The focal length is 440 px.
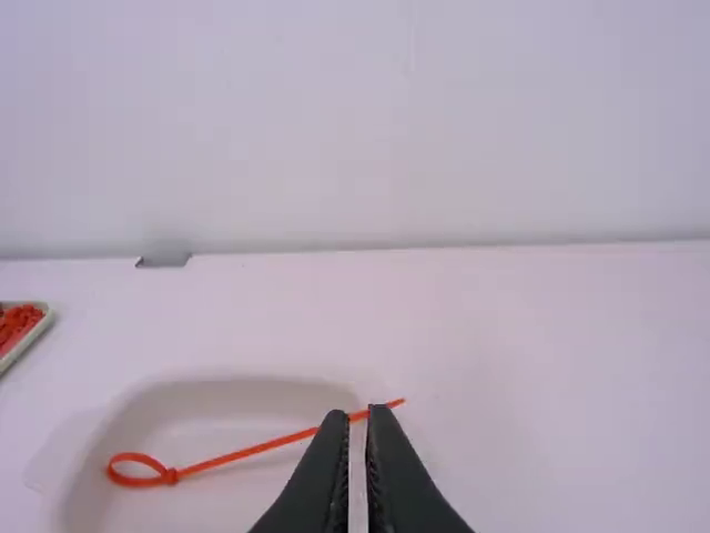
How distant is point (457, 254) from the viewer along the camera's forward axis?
0.57 meters

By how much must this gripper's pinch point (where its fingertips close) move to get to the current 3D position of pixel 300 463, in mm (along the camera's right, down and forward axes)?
(-9, -5, -27)

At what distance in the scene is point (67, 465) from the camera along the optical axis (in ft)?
0.85

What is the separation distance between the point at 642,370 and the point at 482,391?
0.488 feet

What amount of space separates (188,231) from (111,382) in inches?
10.08

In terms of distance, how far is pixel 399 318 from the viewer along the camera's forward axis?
1.476 ft

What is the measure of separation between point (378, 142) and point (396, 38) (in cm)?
11.5

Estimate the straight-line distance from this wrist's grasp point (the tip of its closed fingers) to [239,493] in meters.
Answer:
0.23

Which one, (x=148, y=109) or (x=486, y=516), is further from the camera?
(x=148, y=109)

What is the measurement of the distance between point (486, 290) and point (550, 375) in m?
0.14

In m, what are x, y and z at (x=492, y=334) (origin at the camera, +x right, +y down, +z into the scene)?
(0.132, 0.061, 0.424)

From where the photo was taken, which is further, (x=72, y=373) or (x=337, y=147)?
(x=337, y=147)

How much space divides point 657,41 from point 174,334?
24.17 inches

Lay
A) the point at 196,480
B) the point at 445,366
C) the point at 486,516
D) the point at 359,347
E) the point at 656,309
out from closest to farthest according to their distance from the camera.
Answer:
the point at 486,516, the point at 196,480, the point at 445,366, the point at 359,347, the point at 656,309

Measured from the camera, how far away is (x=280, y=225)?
0.58 m

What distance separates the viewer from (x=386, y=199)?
0.57 metres

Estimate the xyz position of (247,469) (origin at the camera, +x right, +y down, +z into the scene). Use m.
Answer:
(-0.075, 0.137, 0.301)

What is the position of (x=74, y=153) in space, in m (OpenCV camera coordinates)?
(-0.348, -0.146, 0.532)

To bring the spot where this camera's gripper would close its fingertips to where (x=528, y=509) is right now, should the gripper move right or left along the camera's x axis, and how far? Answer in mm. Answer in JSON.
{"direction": "right", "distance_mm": 109}

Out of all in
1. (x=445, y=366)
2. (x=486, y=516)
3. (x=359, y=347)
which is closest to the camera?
(x=486, y=516)

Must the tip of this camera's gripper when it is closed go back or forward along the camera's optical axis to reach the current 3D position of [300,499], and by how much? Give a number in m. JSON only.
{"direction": "back", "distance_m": 0.037}

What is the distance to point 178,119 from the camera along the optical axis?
1.691ft

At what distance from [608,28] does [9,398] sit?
0.69m

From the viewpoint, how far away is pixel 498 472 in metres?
0.30

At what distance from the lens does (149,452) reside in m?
0.31

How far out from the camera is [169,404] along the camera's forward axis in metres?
0.33

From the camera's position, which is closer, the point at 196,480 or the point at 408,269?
the point at 196,480
